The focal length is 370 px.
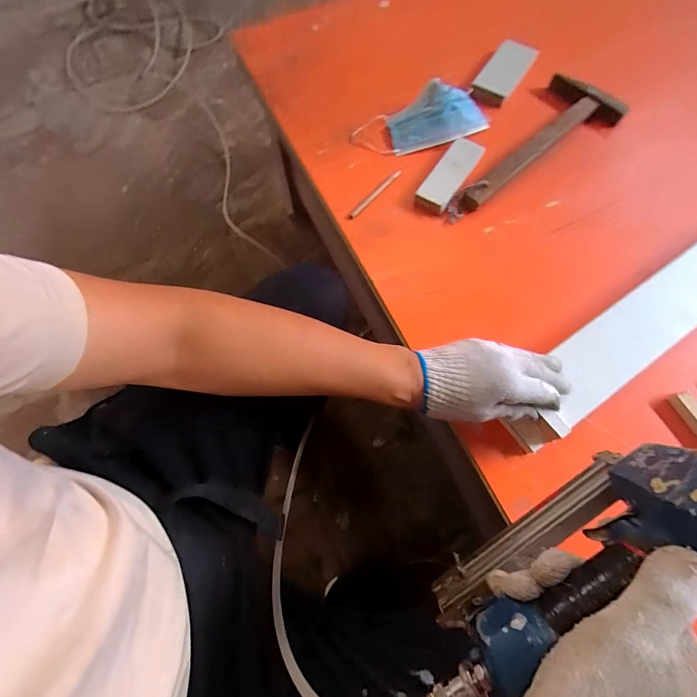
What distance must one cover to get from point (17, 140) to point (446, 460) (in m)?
1.744

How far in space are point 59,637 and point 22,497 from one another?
0.091 m

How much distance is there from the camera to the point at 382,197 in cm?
58.7

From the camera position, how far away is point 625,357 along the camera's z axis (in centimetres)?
44.7

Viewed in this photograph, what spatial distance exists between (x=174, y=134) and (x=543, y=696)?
1667mm

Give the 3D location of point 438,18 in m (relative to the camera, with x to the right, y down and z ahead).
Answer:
(0.201, -0.736, 0.828)

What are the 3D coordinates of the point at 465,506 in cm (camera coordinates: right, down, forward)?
(26.0, 34.9, 82.1)

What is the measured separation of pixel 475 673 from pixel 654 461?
19.0 centimetres

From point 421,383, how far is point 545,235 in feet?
1.095

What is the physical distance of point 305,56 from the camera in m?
0.889

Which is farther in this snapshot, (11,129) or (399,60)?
(11,129)

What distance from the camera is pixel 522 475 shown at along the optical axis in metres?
0.432

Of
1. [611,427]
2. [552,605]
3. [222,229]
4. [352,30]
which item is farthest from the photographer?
[222,229]

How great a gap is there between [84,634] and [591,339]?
21.38 inches

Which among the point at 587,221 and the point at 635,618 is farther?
the point at 587,221

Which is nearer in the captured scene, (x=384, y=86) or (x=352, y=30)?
(x=352, y=30)

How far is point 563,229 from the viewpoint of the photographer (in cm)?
54.8

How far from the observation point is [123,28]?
5.341ft

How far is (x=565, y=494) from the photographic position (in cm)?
32.9

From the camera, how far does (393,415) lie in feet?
3.008

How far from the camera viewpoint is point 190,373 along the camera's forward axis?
32.6 cm

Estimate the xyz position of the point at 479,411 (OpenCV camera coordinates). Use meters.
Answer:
(0.134, 0.064, 0.381)

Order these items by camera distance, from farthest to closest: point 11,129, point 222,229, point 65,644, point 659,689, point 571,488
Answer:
point 11,129 → point 222,229 → point 571,488 → point 65,644 → point 659,689
